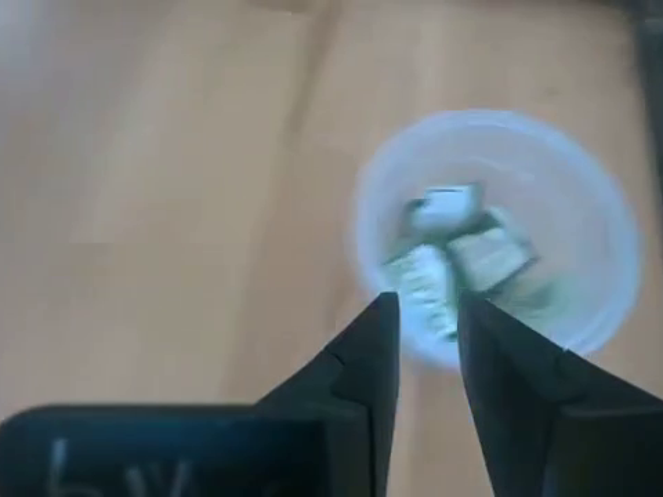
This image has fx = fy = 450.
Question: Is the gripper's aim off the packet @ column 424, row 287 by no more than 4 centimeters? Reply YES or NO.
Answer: YES

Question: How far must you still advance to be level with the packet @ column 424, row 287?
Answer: Roughly 5.9 centimeters ahead of the tips.

